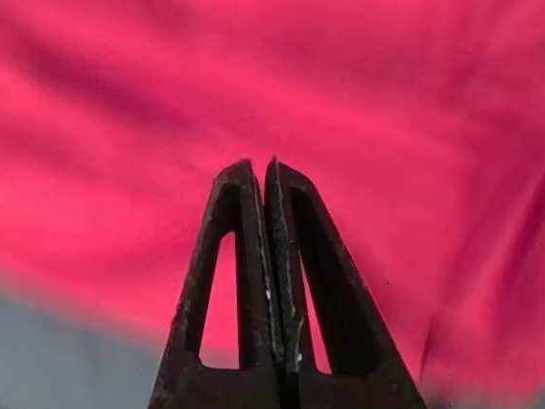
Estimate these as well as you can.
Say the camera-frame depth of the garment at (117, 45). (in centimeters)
18.6cm

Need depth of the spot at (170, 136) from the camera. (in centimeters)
18.6cm

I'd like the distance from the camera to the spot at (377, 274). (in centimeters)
17.4cm

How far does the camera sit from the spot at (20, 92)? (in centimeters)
19.5cm

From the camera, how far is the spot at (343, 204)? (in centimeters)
17.5cm

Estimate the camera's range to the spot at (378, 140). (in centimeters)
17.0cm

